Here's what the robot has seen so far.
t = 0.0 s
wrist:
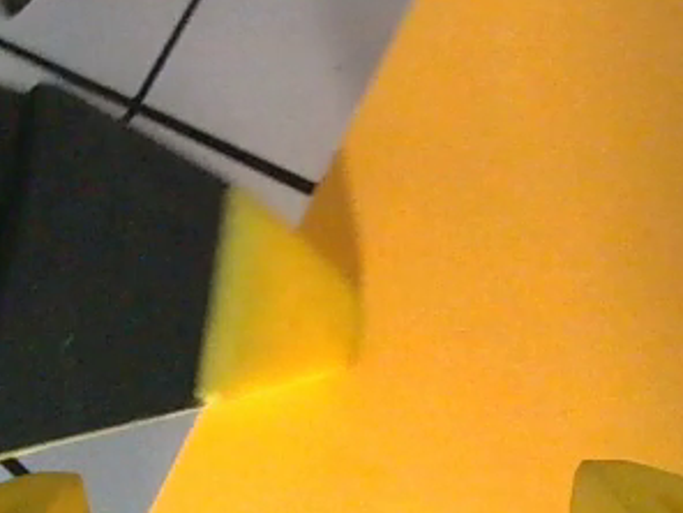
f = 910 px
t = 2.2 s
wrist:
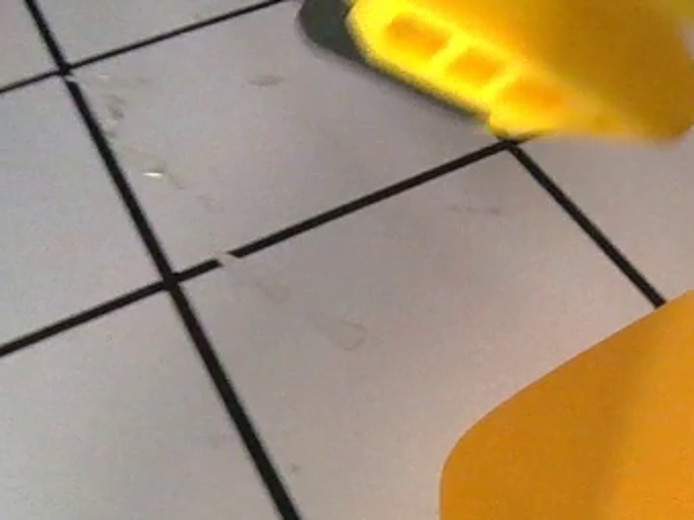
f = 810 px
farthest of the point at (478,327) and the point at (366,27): point at (478,327)
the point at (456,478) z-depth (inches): 6
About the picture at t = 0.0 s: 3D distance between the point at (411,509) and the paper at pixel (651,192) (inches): 3
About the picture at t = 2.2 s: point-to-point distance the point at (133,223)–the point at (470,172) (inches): 4
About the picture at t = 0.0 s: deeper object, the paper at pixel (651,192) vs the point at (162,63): point at (162,63)
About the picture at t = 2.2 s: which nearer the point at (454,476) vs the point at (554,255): point at (454,476)
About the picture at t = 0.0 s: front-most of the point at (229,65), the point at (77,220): point at (77,220)
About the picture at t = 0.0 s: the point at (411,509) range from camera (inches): 8
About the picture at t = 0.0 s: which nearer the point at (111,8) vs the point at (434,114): point at (434,114)
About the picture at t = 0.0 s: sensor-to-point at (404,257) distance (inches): 8
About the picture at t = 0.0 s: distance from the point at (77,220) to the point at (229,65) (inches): 5
